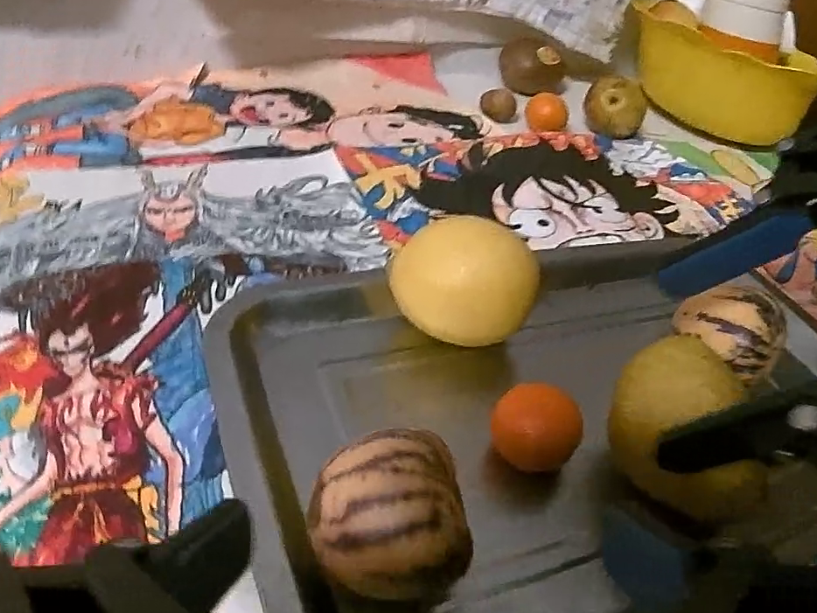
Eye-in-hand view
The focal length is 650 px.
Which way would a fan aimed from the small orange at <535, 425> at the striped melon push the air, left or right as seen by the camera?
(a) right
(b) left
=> b
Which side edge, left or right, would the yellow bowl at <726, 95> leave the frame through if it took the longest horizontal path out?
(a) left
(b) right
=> a
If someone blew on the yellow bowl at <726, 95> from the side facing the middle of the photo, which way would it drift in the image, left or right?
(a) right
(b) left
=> a
